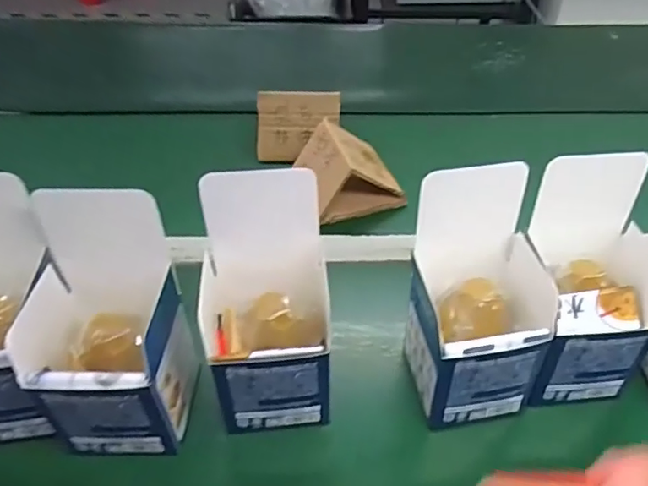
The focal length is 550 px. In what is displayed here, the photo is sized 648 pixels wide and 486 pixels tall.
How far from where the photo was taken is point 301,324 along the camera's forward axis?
1.326 ft

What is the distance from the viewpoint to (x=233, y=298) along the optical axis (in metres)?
0.421

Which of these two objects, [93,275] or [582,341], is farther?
[93,275]

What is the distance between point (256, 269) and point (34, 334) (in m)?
0.154

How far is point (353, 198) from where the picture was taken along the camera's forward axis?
609 mm

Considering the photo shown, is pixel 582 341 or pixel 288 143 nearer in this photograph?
pixel 582 341

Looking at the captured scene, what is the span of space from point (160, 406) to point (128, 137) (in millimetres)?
774

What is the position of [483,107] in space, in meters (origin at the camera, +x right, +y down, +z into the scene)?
(0.249, -0.210, 0.834)

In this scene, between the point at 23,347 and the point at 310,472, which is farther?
the point at 310,472

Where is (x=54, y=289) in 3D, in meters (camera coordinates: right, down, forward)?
(-0.191, 0.033, 0.404)

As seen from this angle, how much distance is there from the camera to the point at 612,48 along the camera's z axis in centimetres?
90.0

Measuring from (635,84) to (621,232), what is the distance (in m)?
0.542

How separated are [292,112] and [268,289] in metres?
0.324

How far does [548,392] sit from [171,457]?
11.67 inches

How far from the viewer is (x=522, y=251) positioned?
41.5cm

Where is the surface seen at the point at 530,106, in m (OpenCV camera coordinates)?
(0.322, -0.211, 0.829)

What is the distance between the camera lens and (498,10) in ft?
6.806

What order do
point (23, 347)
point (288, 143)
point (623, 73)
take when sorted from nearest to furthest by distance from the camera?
point (23, 347)
point (288, 143)
point (623, 73)

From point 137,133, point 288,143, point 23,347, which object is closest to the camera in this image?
point 23,347

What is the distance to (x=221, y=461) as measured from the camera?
0.425 metres

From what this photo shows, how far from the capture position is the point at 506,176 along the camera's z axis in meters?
0.383

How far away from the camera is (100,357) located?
40.0 centimetres

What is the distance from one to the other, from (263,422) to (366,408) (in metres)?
0.085
